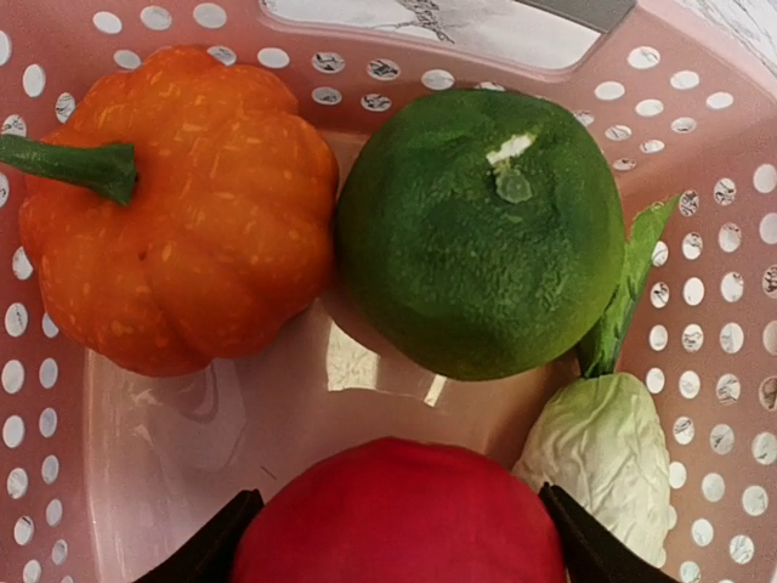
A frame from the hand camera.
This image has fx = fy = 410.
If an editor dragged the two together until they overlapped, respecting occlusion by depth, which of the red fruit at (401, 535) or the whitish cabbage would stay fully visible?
The red fruit
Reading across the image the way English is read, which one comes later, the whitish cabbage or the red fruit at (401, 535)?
The whitish cabbage
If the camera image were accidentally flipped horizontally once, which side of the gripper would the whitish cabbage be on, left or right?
Left
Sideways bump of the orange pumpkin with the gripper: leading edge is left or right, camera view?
Left
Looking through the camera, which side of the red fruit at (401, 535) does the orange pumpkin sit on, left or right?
Left
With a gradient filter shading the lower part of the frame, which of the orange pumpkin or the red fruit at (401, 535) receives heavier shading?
The red fruit
